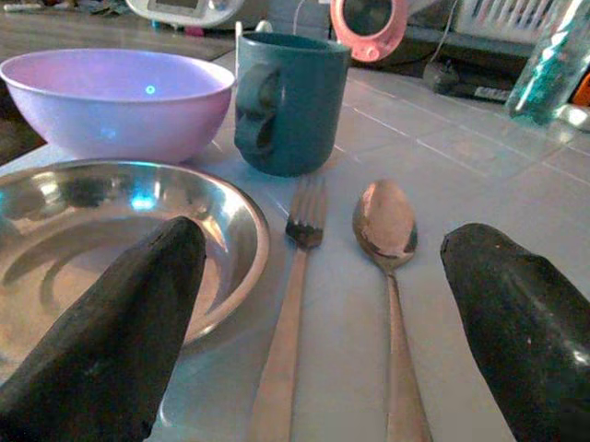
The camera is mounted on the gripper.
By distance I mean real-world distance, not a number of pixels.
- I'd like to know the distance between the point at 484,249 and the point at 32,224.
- about 197 mm
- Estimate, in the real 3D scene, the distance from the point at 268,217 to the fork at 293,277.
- about 53 mm
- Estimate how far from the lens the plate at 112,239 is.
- about 193 mm
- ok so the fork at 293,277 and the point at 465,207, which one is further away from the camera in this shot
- the point at 465,207
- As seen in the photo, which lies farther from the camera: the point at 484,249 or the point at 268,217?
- the point at 268,217
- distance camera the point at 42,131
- about 220 mm
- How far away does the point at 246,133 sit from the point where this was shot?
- about 237 mm
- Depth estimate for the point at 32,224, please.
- about 182 mm
